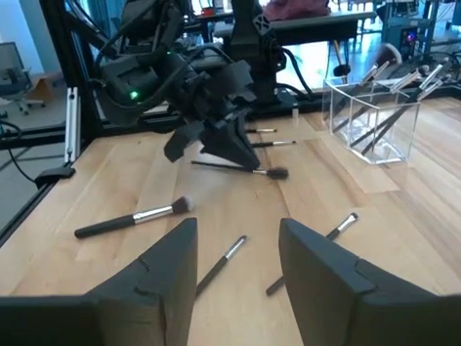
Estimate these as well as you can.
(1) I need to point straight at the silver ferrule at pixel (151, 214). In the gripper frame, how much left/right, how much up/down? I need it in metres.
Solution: left by 0.080 m and down by 0.115 m
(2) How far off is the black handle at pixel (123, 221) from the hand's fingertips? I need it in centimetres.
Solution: around 28.1 cm
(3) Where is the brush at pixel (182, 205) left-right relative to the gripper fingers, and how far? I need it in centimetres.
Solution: left by 4.5 cm
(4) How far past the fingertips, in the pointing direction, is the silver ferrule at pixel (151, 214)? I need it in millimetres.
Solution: around 239 mm
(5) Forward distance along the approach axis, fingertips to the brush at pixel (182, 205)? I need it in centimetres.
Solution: around 24.6 cm
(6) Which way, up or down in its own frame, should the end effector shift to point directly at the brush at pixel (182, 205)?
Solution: down
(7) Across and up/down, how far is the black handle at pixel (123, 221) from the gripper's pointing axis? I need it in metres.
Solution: left by 0.112 m and down by 0.119 m
